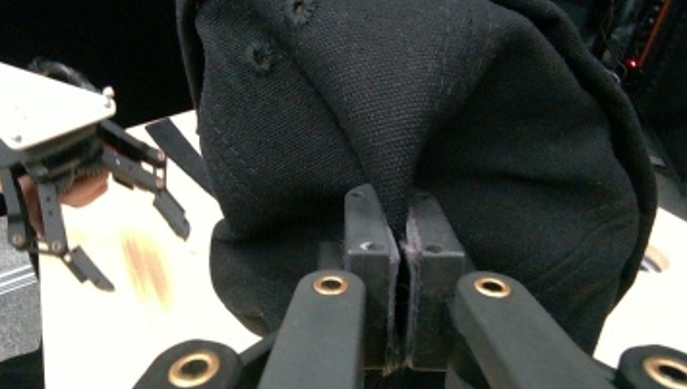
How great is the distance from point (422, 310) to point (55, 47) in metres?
1.246

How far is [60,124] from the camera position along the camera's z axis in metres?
0.260

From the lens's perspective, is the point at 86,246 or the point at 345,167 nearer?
the point at 345,167

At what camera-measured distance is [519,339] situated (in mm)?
57

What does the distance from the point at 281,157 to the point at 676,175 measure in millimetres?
1821

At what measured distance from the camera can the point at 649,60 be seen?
1.635 m

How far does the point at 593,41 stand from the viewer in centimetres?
158.6

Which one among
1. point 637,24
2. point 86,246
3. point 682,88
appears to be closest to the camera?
point 86,246

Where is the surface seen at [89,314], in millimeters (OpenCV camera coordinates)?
(-229, 109, 381)

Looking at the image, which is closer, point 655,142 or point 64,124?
point 64,124

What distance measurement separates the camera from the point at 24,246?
0.278 meters

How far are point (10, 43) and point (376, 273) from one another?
4.075 feet

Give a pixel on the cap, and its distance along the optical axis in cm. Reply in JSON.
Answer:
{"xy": [418, 99], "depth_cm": 8.8}

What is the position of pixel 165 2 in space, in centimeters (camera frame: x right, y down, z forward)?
(-46.9, -50.5, 109.3)

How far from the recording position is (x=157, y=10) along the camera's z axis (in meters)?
1.092

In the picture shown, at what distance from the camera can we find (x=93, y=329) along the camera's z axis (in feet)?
1.213

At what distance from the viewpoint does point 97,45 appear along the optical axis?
1064 millimetres

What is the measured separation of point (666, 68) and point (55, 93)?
1.937m
